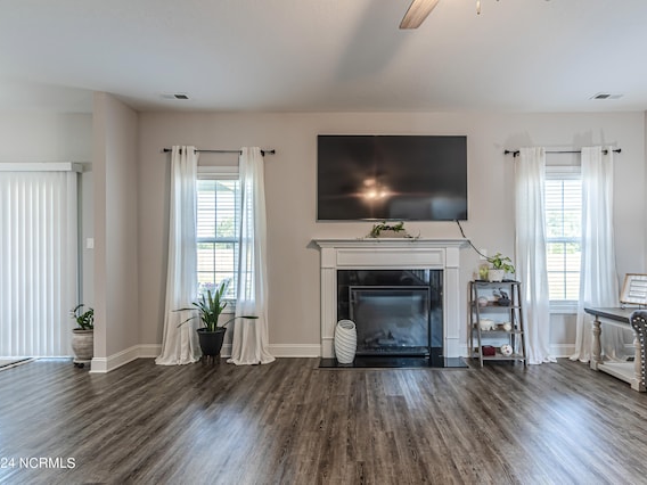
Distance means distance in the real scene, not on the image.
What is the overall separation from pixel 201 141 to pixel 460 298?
11.8 feet

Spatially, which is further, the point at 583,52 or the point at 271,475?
the point at 583,52

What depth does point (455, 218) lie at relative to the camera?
15.5 ft

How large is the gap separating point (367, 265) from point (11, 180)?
4.31 meters

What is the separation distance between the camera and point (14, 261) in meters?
4.92

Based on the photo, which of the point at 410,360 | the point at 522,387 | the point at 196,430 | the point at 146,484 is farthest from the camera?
the point at 410,360

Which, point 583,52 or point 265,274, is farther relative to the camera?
point 265,274

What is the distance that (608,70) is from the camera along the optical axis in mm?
3561

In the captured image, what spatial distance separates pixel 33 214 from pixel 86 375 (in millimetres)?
2095

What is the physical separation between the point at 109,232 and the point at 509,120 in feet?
15.4

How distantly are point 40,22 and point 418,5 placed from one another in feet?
8.72

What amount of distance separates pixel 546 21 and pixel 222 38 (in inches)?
92.8

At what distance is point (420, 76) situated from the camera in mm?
3767

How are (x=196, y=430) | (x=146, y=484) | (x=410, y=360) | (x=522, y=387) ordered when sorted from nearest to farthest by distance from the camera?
(x=146, y=484) < (x=196, y=430) < (x=522, y=387) < (x=410, y=360)

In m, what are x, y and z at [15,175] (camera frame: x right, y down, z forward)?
(-3.63, -0.79, 4.93)

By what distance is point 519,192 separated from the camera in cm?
463

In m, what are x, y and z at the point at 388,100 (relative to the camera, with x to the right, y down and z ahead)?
(0.72, -1.55, 4.40)

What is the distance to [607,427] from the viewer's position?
9.17 feet

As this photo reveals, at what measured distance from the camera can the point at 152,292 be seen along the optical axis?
4927 millimetres

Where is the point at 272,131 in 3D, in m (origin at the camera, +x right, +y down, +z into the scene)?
(-0.60, -1.33, 4.87)

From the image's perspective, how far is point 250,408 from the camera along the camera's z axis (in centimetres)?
325

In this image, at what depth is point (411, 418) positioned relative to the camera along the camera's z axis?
2.97 meters

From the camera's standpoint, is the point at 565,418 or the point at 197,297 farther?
the point at 197,297
